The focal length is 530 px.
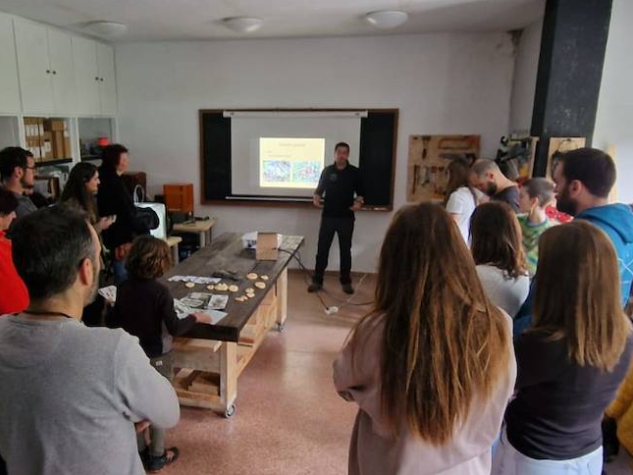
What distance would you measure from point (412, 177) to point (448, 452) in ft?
16.5

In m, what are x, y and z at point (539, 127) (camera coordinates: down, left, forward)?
(-0.81, -1.62, 4.14)

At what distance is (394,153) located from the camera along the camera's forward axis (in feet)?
20.0

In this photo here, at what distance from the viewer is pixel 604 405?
167cm

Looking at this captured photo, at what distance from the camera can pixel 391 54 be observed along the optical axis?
5.89 metres

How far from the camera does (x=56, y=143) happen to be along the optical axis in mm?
5165

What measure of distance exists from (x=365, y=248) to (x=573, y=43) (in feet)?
10.3

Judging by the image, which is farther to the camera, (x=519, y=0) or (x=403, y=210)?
(x=519, y=0)

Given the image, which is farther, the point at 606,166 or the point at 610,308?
the point at 606,166

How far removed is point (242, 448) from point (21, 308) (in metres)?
1.70

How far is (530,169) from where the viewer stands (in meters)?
4.31

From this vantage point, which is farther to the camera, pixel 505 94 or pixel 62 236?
pixel 505 94

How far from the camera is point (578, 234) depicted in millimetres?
1566

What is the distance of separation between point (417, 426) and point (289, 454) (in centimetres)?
182

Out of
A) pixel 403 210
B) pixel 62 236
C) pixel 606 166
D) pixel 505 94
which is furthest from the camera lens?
pixel 505 94

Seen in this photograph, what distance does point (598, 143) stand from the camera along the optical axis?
13.1 ft

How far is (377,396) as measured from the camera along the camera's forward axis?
127 cm

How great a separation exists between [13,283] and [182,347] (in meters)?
1.56

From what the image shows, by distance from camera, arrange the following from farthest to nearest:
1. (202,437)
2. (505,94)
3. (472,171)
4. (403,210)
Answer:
(505,94)
(472,171)
(202,437)
(403,210)

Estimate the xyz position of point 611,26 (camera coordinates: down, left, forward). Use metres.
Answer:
(-1.42, -1.98, 3.88)

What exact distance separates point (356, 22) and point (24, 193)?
10.9ft

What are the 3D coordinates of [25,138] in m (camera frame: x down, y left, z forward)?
(-0.89, 2.66, 4.58)

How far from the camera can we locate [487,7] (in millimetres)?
4465
